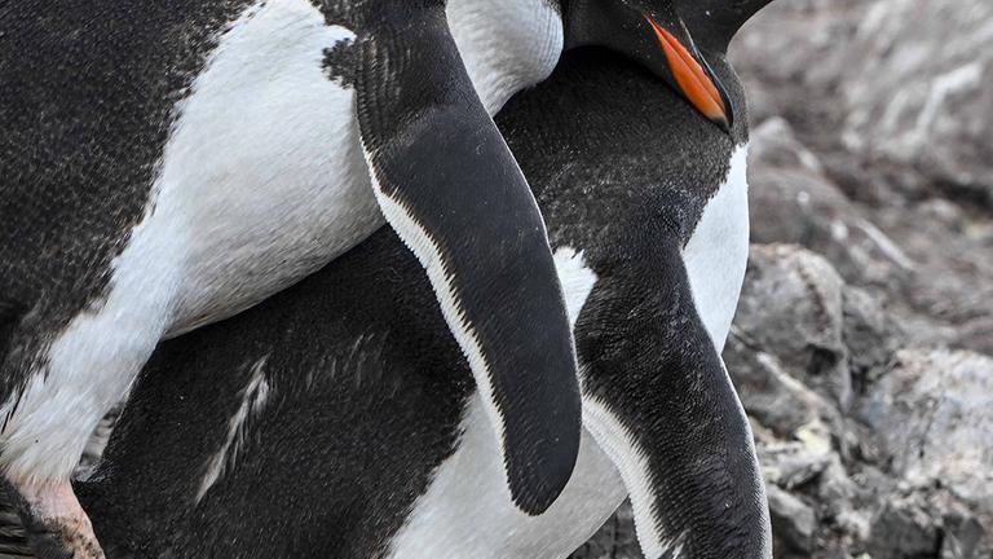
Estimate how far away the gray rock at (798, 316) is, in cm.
875.0
